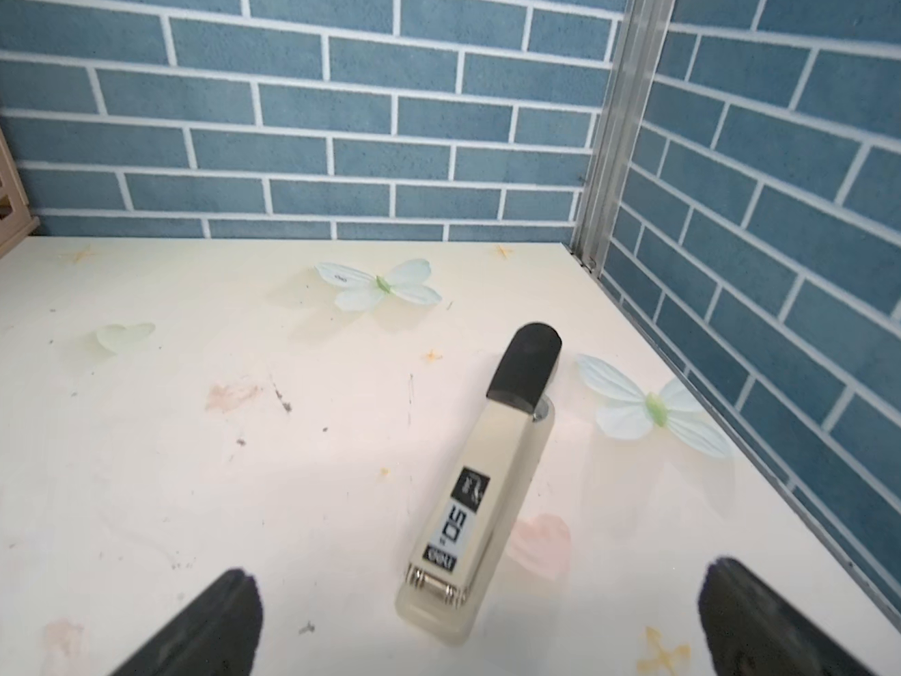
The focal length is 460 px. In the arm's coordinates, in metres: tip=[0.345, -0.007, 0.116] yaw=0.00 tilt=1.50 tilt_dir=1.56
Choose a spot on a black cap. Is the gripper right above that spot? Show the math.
Black cap: at (527, 367)
Spot straight below the gripper: below the image
Offset right in the image ≈ 0.037 m
Offset up in the image ≈ 0.143 m
Image right, in the arm's axes = (cos(yaw), sin(yaw)) = (cos(0.00), sin(0.00)) = (1.000, 0.000)
Image up, in the arm's axes = (-sin(yaw), cos(yaw)) = (0.000, 1.000)
Move = offset right · image right + offset up · image up = 0.037 · (1.000, 0.000) + 0.143 · (0.000, 1.000) = (0.037, 0.143) m
Target = tip + move = (0.345, -0.007) + (0.037, 0.143) = (0.382, 0.136) m
Length of the move = √(0.037² + 0.143²) = 0.148 m
Lined up (within 0.02 m)? 0.148 ≥ 0.02, so no
